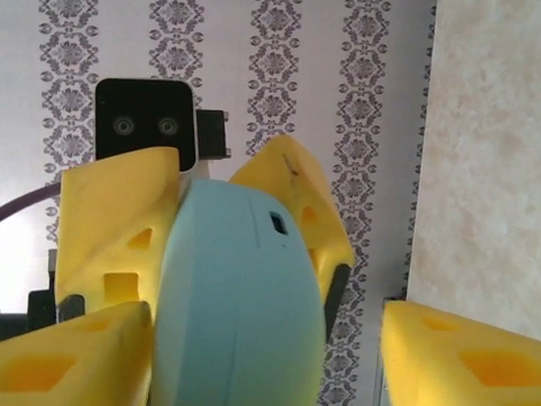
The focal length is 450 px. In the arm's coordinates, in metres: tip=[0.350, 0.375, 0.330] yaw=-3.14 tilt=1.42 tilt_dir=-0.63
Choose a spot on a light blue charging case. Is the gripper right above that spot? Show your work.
Light blue charging case: at (231, 308)
Spot straight below the gripper: right of the picture
Error right in the picture ≈ 0.013 m, ignoring height (the point only appears left of the landing spot because of the viewpoint)
Error up in the picture ≈ 0.006 m
Picture right, in the arm's axes = (cos(yaw), sin(yaw)) = (cos(-3.14), sin(-3.14)) = (-1.000, -0.002)
Picture up, in the arm's axes = (-sin(yaw), cos(yaw)) = (0.002, -1.000)
Move = error right × picture right + error up × picture up = 0.013 × (-1.000, -0.002) + 0.006 × (0.002, -1.000) = (-0.013, -0.006) m
Goal = tip + move = (0.350, 0.375) + (-0.013, -0.006) = (0.337, 0.369) m
Length of the move = √((-0.013)² + (-0.006)²) = 0.014 m
Lined up (within 0.02 m)? 0.014 < 0.02, so yes
